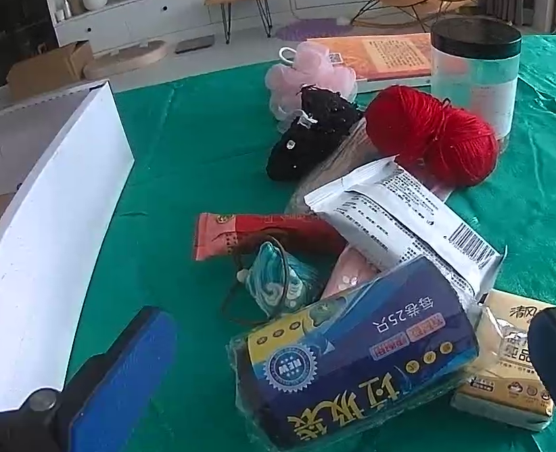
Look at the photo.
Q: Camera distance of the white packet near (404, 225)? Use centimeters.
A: 23.9 centimetres.
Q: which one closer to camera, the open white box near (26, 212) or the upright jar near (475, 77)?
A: The open white box.
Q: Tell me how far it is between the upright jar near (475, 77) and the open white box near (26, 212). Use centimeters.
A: 35.0 centimetres.
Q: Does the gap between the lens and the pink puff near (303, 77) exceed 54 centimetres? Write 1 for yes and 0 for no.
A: 0
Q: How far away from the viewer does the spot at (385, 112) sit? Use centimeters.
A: 28.0 centimetres.
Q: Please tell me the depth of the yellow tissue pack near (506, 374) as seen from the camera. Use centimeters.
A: 17.3 centimetres.
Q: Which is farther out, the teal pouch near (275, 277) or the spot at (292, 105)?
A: The spot at (292, 105).
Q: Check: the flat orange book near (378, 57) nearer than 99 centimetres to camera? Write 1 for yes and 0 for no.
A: 1
